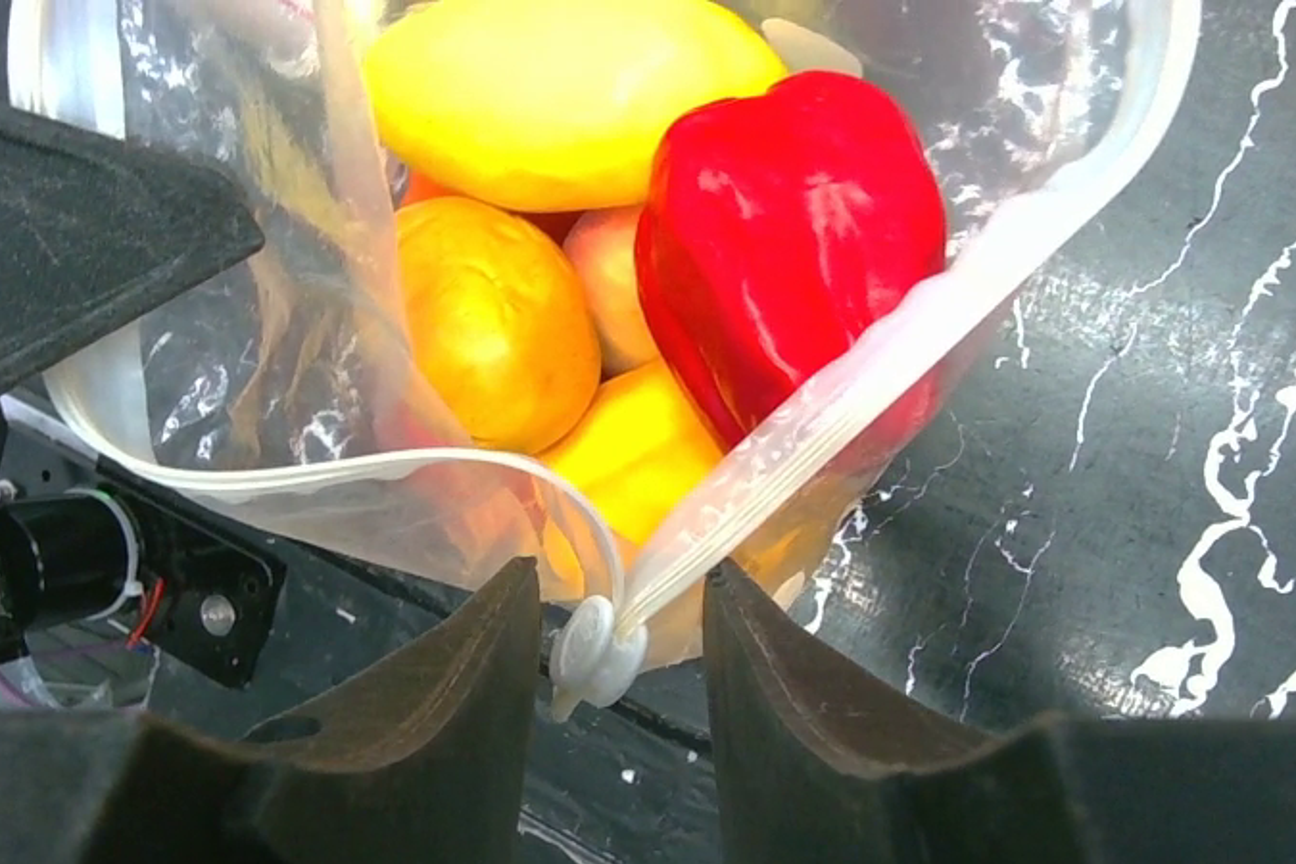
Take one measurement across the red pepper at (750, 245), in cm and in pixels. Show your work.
Actual size ≈ 7.5 cm
Edges: (652, 330), (903, 115)
Size in the image = √((903 - 652)² + (330 - 115)²) = 330 px
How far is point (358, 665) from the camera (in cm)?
38.9
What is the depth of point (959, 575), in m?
0.302
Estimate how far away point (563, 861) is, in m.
0.360
